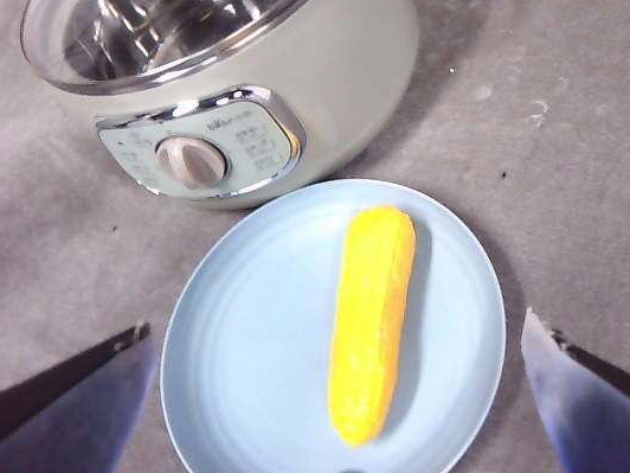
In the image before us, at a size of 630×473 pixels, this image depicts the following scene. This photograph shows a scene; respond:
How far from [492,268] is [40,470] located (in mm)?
237

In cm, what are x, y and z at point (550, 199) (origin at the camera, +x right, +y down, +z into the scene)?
(14.1, -2.2, 31.3)

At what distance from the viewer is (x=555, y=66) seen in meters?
0.359

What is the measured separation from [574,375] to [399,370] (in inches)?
7.66

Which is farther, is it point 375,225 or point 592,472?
point 375,225

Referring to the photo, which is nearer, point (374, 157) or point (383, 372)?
point (383, 372)

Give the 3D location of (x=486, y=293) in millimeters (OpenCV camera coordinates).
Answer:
(92, 31, 283)

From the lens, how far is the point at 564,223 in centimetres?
30.2

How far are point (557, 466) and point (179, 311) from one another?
10.61 inches

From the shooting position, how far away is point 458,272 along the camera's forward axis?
0.303 metres

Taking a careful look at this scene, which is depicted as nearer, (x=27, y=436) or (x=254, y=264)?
(x=27, y=436)

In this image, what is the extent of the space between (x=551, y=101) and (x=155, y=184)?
26.3 cm

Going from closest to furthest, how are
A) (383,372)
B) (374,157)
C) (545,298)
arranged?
(383,372) → (545,298) → (374,157)

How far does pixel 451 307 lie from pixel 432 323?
1.4 centimetres

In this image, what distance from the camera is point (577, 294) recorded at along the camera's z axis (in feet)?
0.919

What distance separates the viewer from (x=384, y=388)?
0.864 ft

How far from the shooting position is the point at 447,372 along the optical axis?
28.0 centimetres

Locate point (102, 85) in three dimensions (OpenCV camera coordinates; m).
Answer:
(-0.115, -0.082, 0.297)

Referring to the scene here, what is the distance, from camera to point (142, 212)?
437 millimetres

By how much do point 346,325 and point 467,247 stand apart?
0.083 m

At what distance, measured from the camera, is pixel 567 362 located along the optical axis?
10.6 centimetres

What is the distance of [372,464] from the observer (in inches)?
10.66

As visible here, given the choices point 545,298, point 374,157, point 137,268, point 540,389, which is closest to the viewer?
point 540,389
